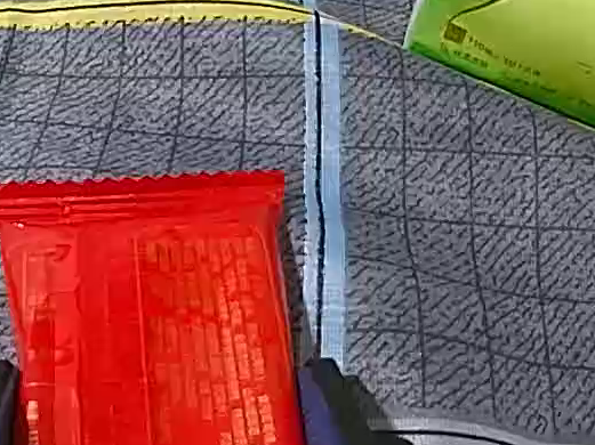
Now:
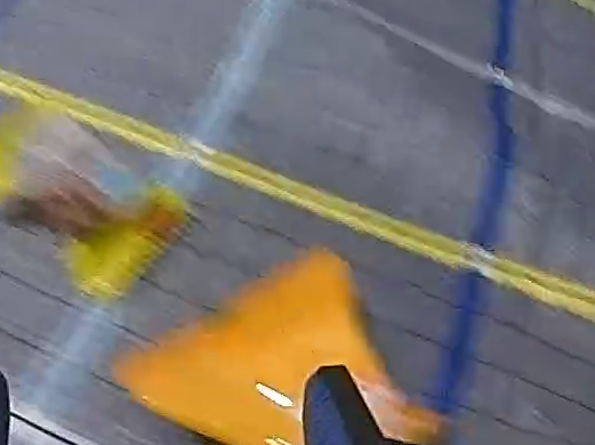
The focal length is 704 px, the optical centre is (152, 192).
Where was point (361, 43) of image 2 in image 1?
out of view
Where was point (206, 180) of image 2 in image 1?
out of view
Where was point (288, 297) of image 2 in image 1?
out of view
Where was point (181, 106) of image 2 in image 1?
out of view
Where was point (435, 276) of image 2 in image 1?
out of view
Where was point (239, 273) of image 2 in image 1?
out of view
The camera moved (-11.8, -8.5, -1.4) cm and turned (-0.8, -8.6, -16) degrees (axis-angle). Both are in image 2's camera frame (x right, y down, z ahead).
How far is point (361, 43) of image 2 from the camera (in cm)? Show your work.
Match in image 1: out of view, so can't triangulate
Depth ≈ 28.3 cm
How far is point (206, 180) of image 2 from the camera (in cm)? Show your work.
Match in image 1: out of view, so can't triangulate
Depth ≈ 23.3 cm
